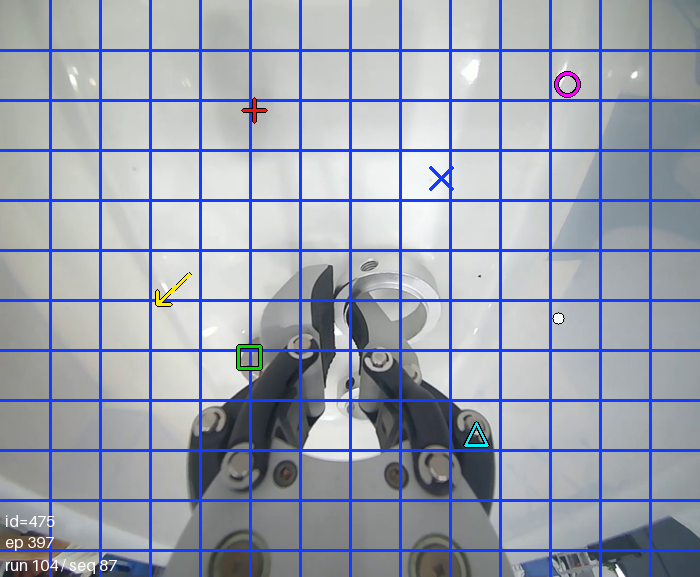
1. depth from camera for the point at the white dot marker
Approximately 14.8 centimeters.
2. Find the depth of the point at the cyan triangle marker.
Approximately 6.9 centimeters.
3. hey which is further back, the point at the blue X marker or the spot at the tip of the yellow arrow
The spot at the tip of the yellow arrow.
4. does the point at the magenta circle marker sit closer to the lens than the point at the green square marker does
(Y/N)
Y.
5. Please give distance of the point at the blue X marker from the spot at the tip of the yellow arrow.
Approximately 16.0 centimeters.
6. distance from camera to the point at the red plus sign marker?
Approximately 8.9 centimeters.
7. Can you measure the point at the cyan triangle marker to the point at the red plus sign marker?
Approximately 12.4 centimeters.
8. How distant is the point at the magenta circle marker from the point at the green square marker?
Approximately 19.2 centimeters.
